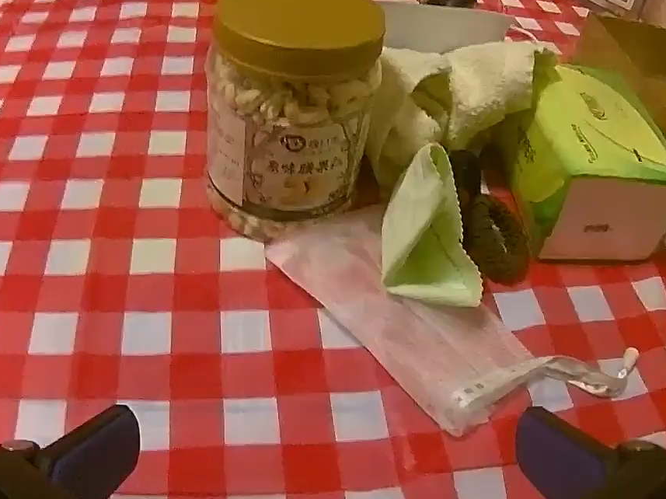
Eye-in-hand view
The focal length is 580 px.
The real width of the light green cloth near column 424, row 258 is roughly 45mm.
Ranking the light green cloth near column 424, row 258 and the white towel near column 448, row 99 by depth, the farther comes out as the white towel.
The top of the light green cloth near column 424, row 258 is 94mm above the work surface.
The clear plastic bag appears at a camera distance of 303mm.
